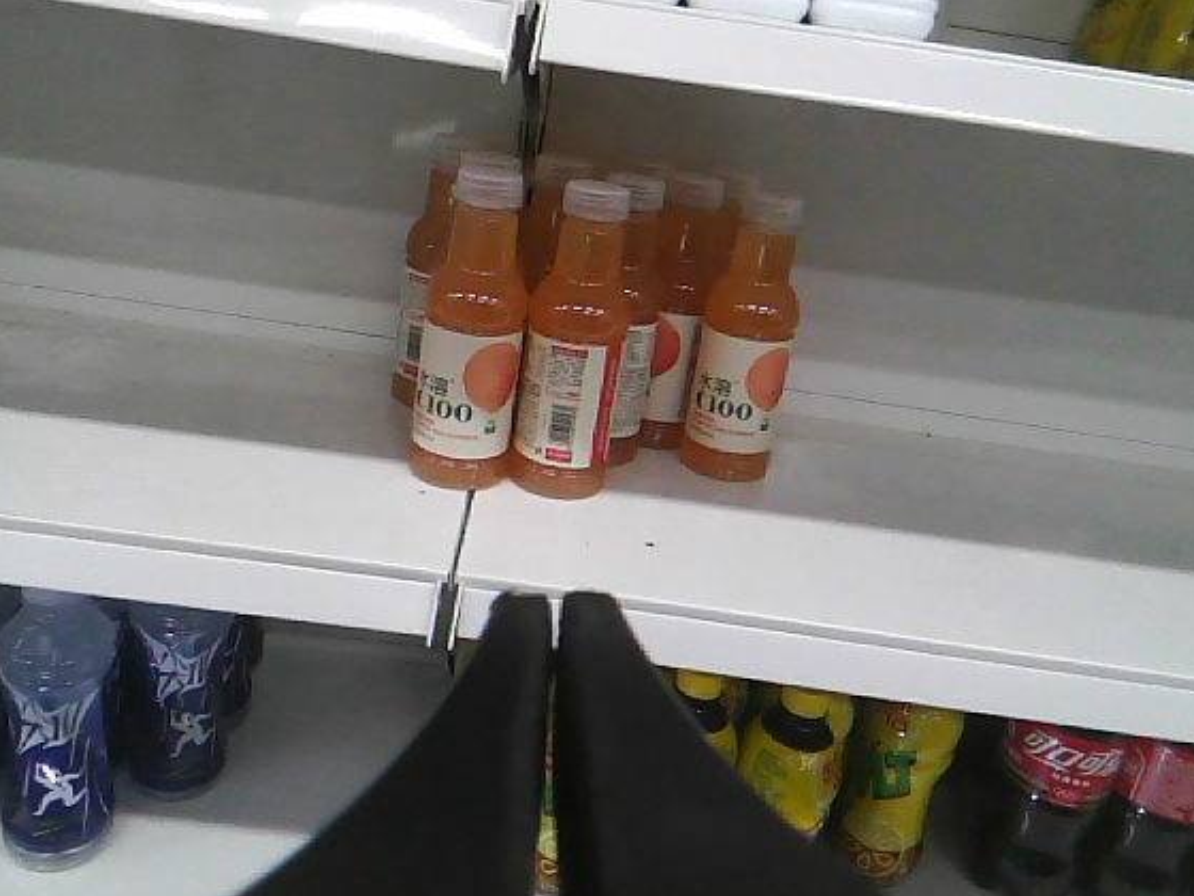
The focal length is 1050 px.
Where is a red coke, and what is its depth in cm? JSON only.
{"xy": [1171, 786], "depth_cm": 75.2}
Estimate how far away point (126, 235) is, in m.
0.851
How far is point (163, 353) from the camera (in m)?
0.810
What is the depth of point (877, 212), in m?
0.830
